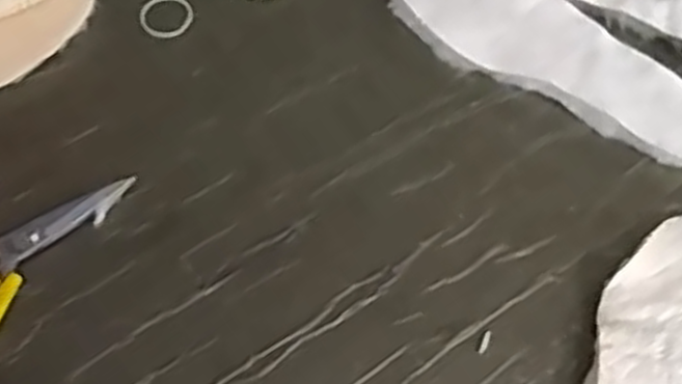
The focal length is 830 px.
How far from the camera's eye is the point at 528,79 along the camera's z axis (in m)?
0.63

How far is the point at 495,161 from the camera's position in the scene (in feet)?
1.99

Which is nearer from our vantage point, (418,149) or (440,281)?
(440,281)

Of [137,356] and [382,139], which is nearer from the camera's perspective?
[137,356]

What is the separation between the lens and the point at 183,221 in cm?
56.9

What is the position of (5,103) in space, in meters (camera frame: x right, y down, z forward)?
(-0.246, -0.066, 0.614)

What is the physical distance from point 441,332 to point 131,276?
20.5 centimetres

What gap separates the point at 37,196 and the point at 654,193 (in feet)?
1.43

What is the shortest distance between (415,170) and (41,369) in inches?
11.06

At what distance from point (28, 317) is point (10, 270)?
0.115 feet

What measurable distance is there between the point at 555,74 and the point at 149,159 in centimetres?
31.0

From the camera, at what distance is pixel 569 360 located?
52.8 cm

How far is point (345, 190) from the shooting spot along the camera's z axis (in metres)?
0.59

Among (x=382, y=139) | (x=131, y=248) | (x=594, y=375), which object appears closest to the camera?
(x=594, y=375)

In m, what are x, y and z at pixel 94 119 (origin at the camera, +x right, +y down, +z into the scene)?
(-0.180, -0.053, 0.612)

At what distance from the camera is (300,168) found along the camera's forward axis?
596 millimetres

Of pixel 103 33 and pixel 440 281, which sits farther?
pixel 103 33

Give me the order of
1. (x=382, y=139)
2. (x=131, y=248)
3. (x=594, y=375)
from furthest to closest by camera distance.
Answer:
(x=382, y=139), (x=131, y=248), (x=594, y=375)

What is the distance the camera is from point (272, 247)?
56.3cm

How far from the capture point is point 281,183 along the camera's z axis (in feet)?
1.93

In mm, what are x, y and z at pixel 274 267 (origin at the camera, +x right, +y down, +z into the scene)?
(-44, 50, 556)

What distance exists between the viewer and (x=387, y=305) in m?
0.54

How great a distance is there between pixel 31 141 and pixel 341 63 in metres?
0.24
